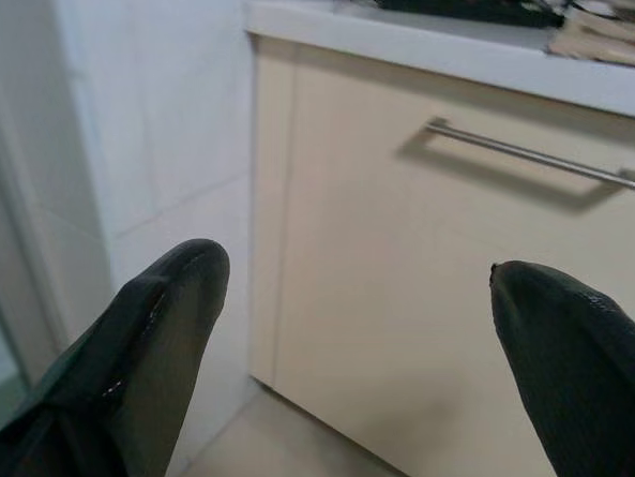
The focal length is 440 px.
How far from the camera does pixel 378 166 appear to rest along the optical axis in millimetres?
504

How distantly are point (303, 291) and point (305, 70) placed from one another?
0.331 m

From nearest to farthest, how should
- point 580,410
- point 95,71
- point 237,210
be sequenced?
point 580,410 → point 95,71 → point 237,210

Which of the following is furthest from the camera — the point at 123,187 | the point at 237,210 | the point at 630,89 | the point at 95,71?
the point at 237,210

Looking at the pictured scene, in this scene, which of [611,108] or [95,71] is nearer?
[611,108]

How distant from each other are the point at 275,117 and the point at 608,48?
34.9 centimetres

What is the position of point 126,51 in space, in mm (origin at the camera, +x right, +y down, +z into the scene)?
(-189, -185, 429)

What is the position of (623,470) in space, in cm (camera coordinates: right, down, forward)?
(4.4, 3.3, 6.2)

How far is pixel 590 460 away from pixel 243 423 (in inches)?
36.47

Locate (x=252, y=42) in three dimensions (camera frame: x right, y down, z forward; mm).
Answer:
(-77, -232, 511)

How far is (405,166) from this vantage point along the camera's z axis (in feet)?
1.589

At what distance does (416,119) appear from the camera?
0.451 metres

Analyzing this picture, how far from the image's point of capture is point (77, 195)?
1.504 feet

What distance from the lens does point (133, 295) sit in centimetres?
7.2

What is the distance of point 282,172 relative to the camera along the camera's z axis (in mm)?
582

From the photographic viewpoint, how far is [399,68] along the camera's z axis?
432 mm

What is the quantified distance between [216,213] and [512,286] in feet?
1.890

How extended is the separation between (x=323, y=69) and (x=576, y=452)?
1.529ft

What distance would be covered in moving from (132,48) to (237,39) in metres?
0.133

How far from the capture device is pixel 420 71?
1.385 ft

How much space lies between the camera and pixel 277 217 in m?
0.627

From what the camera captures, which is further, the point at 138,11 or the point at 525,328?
the point at 138,11

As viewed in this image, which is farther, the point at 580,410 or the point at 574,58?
the point at 574,58
